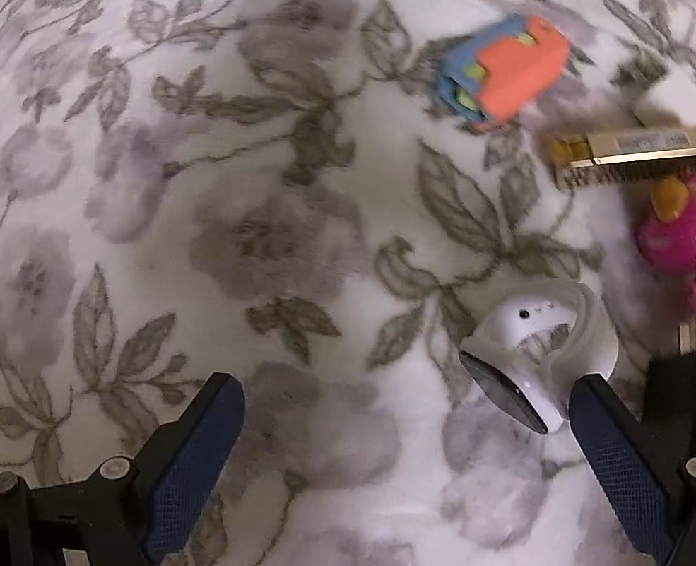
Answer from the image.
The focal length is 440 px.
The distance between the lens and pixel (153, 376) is sixteen centimetres.
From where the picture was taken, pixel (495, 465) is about fifteen centimetres away.
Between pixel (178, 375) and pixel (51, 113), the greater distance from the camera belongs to pixel (51, 113).
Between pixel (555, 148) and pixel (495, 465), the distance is thirteen centimetres.
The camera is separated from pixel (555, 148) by sixteen centimetres.
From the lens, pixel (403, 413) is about sixteen centimetres away.
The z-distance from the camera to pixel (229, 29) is twenty centimetres.
